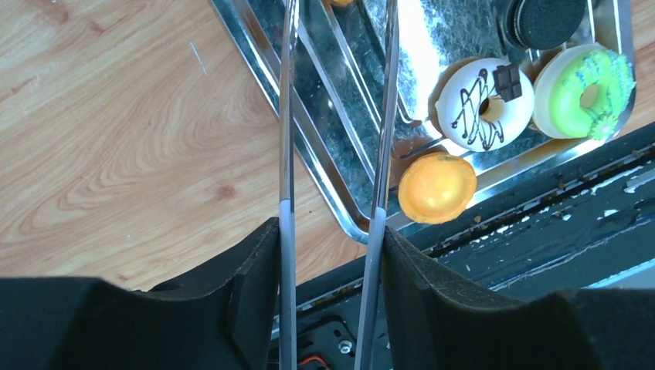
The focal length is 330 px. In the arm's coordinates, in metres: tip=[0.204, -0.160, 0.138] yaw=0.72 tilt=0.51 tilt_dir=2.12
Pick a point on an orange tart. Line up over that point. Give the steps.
Orange tart: at (437, 186)
Going straight down, the gripper lands at: (319, 155)
Gap right in the image ≈ 0.091 m
Gap up in the image ≈ -0.020 m
Image right, in the arm's axes = (cos(yaw), sin(yaw)) = (cos(0.72), sin(0.72)) = (0.752, 0.659)
Image up, in the arm's axes = (-sin(yaw), cos(yaw)) = (-0.659, 0.752)
Move = gap right * image right + gap up * image up = 0.091 * (0.752, 0.659) + (-0.020) * (-0.659, 0.752) = (0.082, 0.045) m
Target = tip + move = (0.204, -0.160) + (0.082, 0.045) = (0.286, -0.115) m
Length of the move = sqrt(0.082^2 + 0.045^2) = 0.094 m
Lined up to begin with (within 0.02 m)? 0.094 >= 0.02, so no
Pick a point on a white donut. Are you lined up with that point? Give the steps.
White donut: at (484, 114)
Going straight down, the gripper lands at: (319, 155)
Gap right in the image ≈ 0.126 m
Gap up in the image ≈ 0.034 m
Image right, in the arm's axes = (cos(yaw), sin(yaw)) = (cos(0.72), sin(0.72)) = (0.752, 0.659)
Image up, in the arm's axes = (-sin(yaw), cos(yaw)) = (-0.659, 0.752)
Move = gap right * image right + gap up * image up = 0.126 * (0.752, 0.659) + 0.034 * (-0.659, 0.752) = (0.072, 0.109) m
Target = tip + move = (0.204, -0.160) + (0.072, 0.109) = (0.276, -0.051) m
Length of the move = sqrt(0.072^2 + 0.109^2) = 0.131 m
Lined up (within 0.02 m)? 0.131 >= 0.02, so no
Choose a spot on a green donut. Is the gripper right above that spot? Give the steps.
Green donut: at (591, 91)
Going straight down, the gripper lands at: (319, 155)
Gap right in the image ≈ 0.201 m
Gap up in the image ≈ 0.054 m
Image right, in the arm's axes = (cos(yaw), sin(yaw)) = (cos(0.72), sin(0.72)) = (0.752, 0.659)
Image up, in the arm's axes = (-sin(yaw), cos(yaw)) = (-0.659, 0.752)
Move = gap right * image right + gap up * image up = 0.201 * (0.752, 0.659) + 0.054 * (-0.659, 0.752) = (0.116, 0.173) m
Target = tip + move = (0.204, -0.160) + (0.116, 0.173) = (0.320, 0.013) m
Length of the move = sqrt(0.116^2 + 0.173^2) = 0.208 m
Lined up (within 0.02 m)? 0.208 >= 0.02, so no
